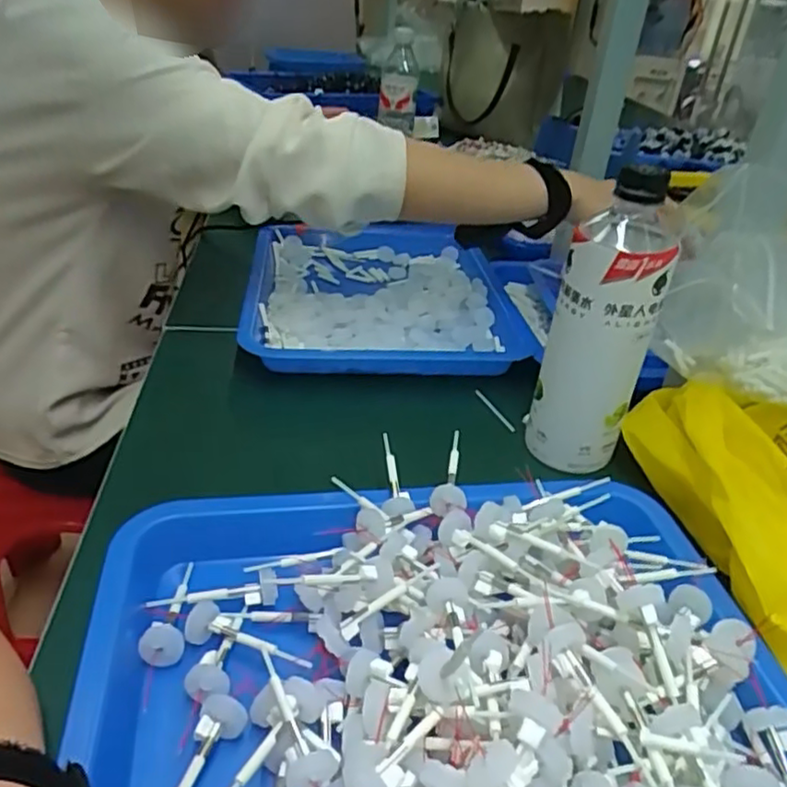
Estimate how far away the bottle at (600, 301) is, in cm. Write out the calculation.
Edge pixels: (653, 166), (551, 468)
Real size ≈ 22.2 cm
Apparent size = √((653 − 551)² + (468 − 166)²) = 319 px
Focal length ≈ 660 px
Depth = focal length × real size ÷ apparent size = 660 × 22.2 ÷ 319 = 45.9 cm
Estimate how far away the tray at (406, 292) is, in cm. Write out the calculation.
Edge pixels: (236, 342), (540, 345)
Real size ≈ 32.1 cm
Apparent size = √((540 − 236)² + (345 − 342)²) = 304 px
Depth = focal length × real size ÷ apparent size = 660 × 32.1 ÷ 304 = 69.7 cm
